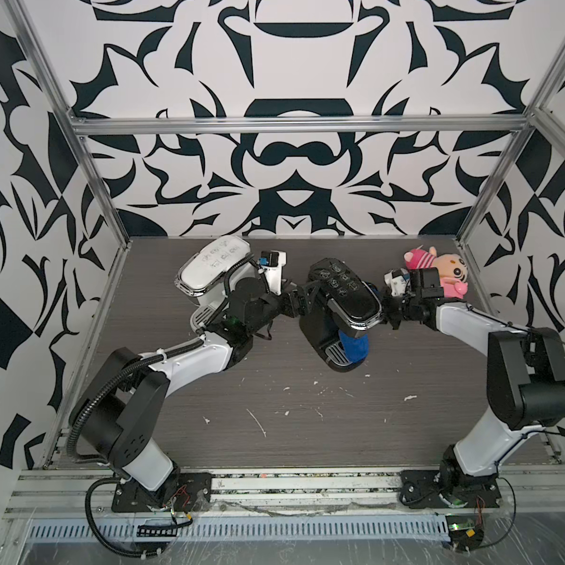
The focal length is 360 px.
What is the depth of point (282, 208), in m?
1.16
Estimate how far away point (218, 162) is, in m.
1.04
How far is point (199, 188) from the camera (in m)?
1.11
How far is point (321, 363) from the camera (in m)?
0.94
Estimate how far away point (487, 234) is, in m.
1.13
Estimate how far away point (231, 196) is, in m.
1.14
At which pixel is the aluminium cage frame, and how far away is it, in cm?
(563, 133), 82.4 cm
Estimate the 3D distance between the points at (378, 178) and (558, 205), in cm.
45.2
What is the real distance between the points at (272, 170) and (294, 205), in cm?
14.4
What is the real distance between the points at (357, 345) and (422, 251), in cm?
39.4
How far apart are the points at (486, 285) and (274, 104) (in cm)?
86.2
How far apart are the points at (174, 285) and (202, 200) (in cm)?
41.7
